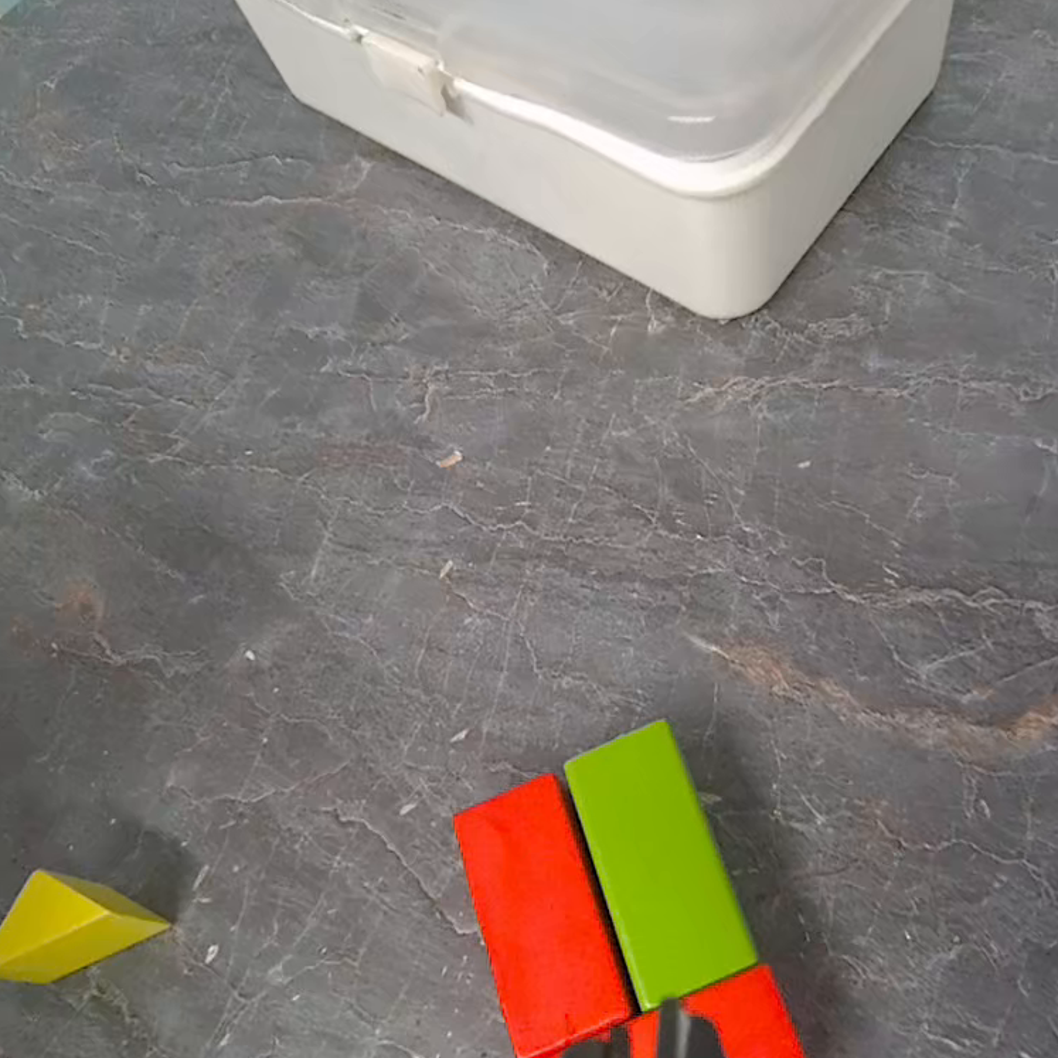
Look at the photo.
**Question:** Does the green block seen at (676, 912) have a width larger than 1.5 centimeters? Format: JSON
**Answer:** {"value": true}

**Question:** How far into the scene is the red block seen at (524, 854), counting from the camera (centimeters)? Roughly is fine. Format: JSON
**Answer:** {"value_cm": 24}

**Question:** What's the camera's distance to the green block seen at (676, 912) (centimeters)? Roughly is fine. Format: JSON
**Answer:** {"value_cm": 23}

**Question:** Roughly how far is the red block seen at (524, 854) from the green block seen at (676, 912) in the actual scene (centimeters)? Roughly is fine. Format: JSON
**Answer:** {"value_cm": 4}

